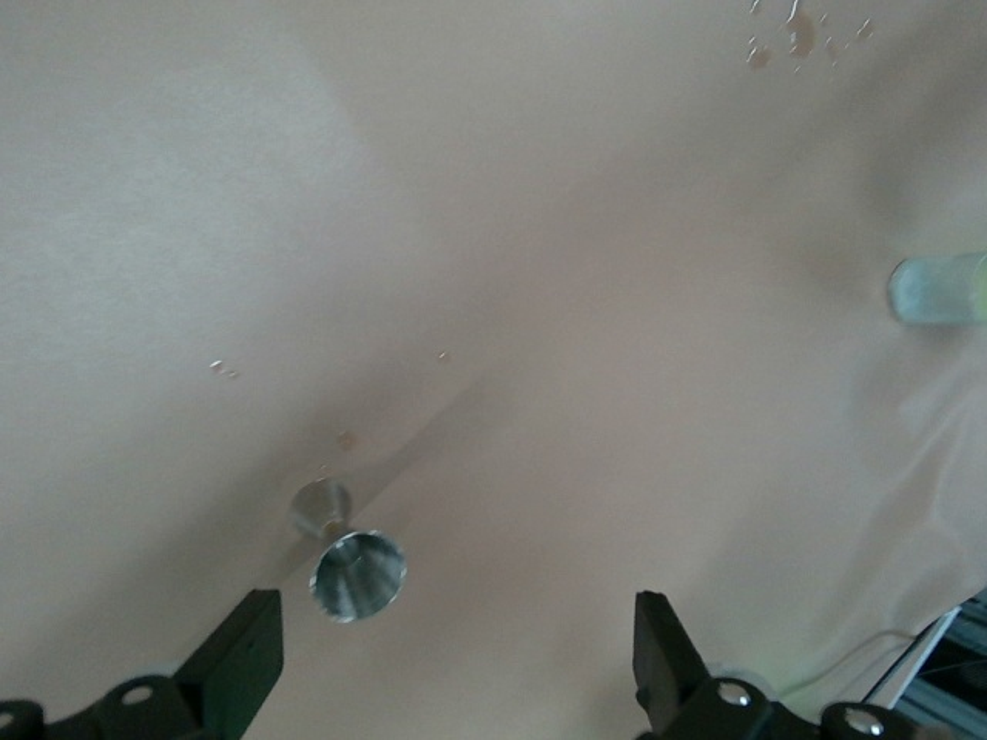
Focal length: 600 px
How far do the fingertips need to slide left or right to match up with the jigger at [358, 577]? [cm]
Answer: left by 6.3
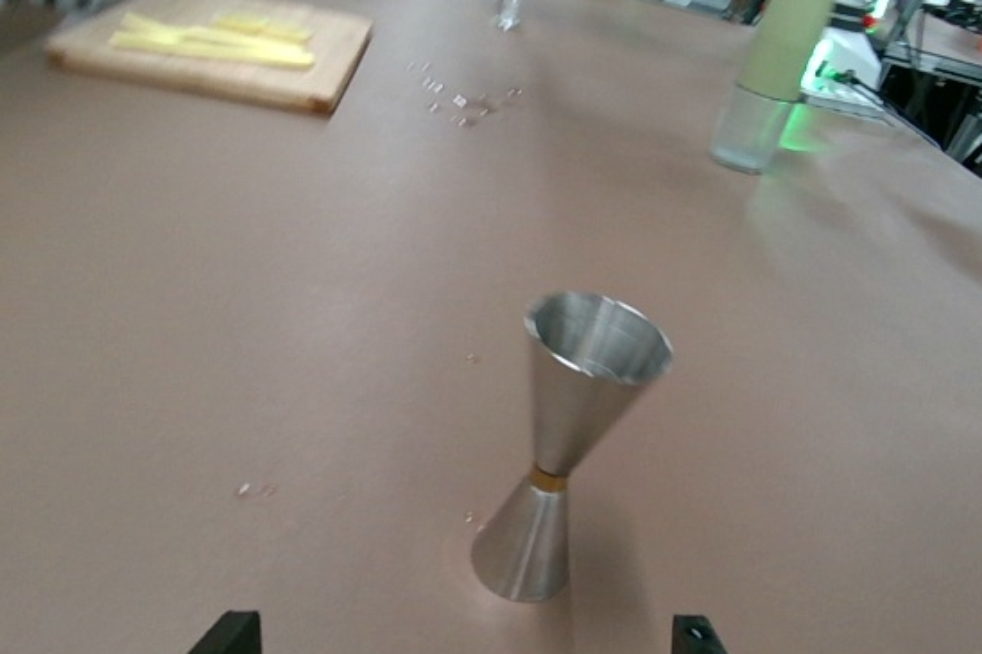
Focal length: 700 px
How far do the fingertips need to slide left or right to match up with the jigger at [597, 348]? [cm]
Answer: right by 3.8
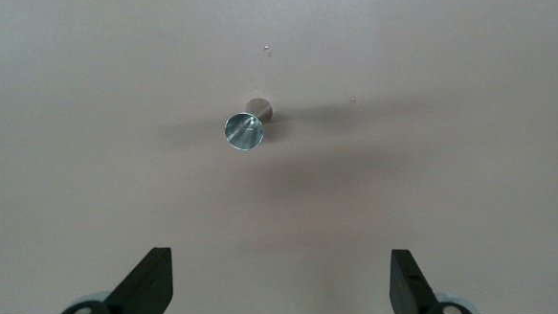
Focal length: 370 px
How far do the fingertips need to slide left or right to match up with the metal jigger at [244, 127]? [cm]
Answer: left by 6.7
